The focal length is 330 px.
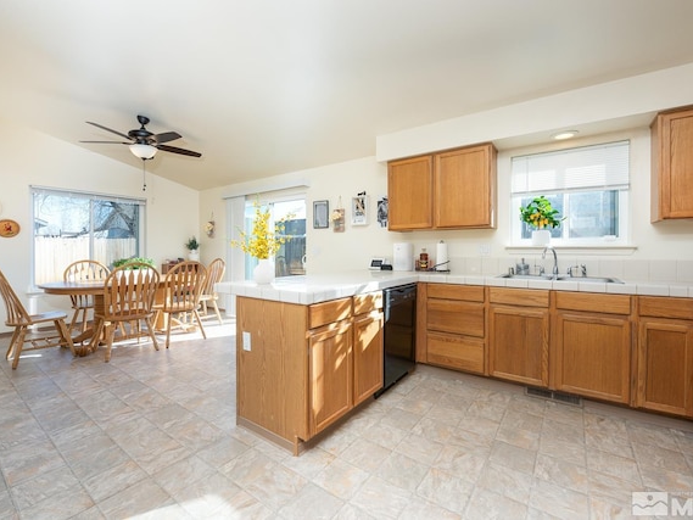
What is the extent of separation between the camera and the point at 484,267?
3176 millimetres

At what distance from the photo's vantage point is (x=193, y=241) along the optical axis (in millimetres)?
5859

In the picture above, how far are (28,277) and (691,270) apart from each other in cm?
704

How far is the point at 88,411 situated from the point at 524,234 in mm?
3773

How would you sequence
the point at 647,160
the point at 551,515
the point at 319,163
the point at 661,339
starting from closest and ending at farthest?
the point at 551,515 < the point at 661,339 < the point at 647,160 < the point at 319,163

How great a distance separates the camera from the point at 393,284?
2.55 metres

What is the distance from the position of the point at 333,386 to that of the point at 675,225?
9.09 ft

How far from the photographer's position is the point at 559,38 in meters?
2.04

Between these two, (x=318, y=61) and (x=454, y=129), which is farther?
(x=454, y=129)

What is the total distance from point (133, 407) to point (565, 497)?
105 inches

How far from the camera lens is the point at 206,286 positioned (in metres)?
4.92

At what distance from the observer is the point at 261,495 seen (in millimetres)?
1510

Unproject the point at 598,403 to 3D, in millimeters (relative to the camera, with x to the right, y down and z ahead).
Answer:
(1774, 1011, 2323)

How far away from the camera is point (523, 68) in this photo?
232 cm

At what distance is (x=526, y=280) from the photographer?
8.09 feet

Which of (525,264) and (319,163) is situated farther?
(319,163)

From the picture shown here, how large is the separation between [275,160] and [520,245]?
3.12m

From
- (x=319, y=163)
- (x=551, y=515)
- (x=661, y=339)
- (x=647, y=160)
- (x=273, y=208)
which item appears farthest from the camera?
(x=273, y=208)

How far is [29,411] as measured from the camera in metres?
2.26

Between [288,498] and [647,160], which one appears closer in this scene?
[288,498]

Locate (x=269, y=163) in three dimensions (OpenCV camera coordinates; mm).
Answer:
(-1062, -1328, 4501)

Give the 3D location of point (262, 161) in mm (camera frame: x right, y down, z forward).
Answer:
(-1152, -1350, 4461)

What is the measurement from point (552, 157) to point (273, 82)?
8.26ft
